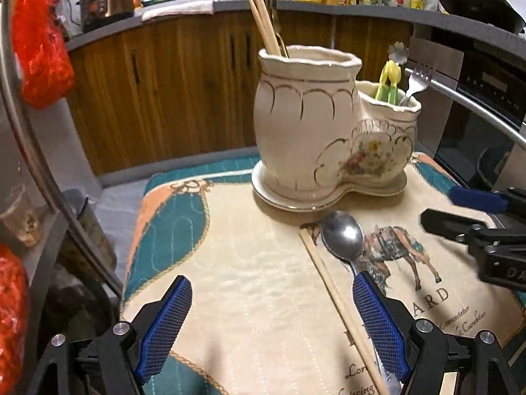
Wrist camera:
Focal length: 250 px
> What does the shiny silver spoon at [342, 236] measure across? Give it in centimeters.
The real-world width of the shiny silver spoon at [342, 236] is close to 4.8 cm.
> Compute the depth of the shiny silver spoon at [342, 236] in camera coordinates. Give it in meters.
The z-distance from the camera to the shiny silver spoon at [342, 236] is 0.215 m.
